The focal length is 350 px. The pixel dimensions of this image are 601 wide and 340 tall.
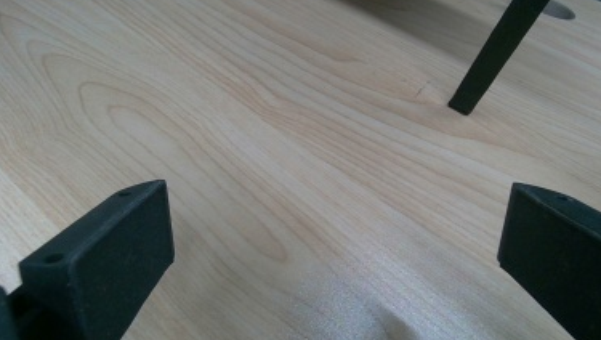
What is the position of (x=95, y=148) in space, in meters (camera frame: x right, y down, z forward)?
(-0.097, -0.010, 0.166)

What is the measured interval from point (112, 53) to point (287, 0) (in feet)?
0.474

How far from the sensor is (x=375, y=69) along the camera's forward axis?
9.50 inches

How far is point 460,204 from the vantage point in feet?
0.594

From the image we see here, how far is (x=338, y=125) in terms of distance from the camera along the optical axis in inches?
7.93

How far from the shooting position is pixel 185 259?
14.0 cm

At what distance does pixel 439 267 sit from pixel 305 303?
64 millimetres

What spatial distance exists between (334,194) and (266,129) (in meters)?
0.053

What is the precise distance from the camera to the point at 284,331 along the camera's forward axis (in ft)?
0.423

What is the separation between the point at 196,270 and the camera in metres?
0.138

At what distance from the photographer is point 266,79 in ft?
0.705

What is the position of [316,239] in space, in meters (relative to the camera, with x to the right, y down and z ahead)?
(0.007, 0.031, 0.155)

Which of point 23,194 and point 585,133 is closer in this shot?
point 23,194

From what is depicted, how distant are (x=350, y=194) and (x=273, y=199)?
0.039 meters

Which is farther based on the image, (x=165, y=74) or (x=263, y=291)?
(x=165, y=74)

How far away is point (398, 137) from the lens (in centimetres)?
20.3

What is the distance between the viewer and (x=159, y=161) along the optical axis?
16.7 cm

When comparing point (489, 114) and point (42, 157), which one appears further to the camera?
point (489, 114)

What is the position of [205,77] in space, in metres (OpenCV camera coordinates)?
(-0.056, -0.054, 0.206)

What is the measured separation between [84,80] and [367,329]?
0.613 ft

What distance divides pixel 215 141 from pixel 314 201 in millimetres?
60
